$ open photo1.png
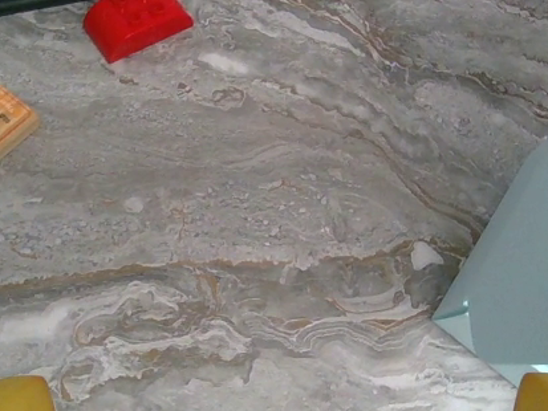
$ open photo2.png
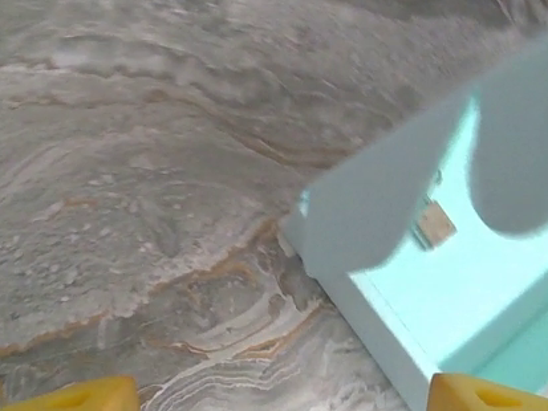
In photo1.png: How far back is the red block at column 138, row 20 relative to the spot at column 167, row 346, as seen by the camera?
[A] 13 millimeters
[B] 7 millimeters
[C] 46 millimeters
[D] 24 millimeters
C
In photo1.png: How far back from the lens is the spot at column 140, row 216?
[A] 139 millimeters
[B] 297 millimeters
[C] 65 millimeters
B
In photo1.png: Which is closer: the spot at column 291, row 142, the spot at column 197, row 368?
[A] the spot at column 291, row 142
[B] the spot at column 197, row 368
B
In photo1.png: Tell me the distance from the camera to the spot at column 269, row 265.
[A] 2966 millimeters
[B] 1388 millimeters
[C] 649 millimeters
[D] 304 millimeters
D
